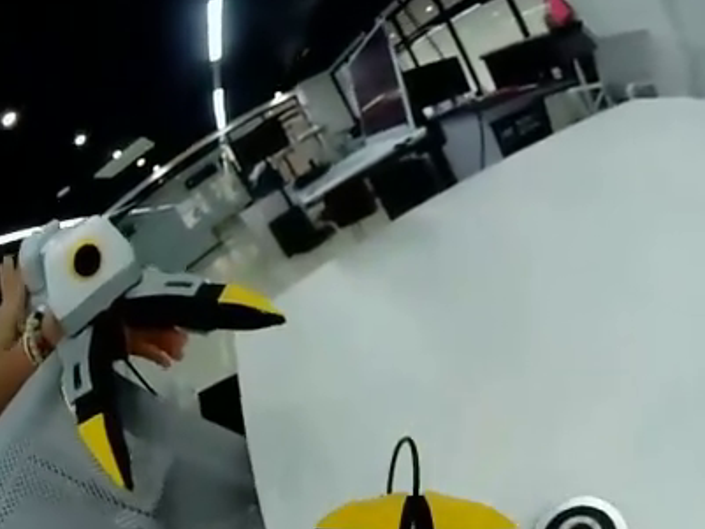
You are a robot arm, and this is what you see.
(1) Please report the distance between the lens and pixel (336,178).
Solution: 2.3 ft.
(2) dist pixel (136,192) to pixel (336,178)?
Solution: 17.3 ft.
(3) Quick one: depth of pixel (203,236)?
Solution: 16.5 ft.
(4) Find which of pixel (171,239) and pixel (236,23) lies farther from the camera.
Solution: Pixel (171,239).
